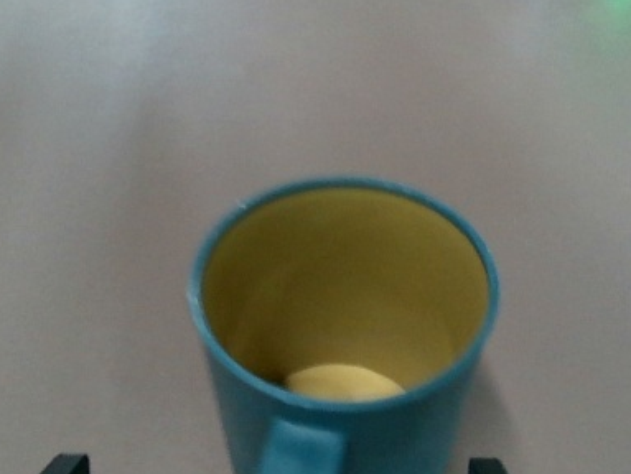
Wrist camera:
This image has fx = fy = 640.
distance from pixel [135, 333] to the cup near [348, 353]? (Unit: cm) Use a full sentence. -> Taking depth into account, pixel [135, 333] and the cup near [348, 353] are 9.3 cm apart.
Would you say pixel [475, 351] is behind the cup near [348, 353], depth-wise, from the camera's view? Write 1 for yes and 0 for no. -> 0
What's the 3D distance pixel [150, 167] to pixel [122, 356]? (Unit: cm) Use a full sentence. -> In the real scene, pixel [150, 167] and pixel [122, 356] are separated by 13.2 cm, point to point.
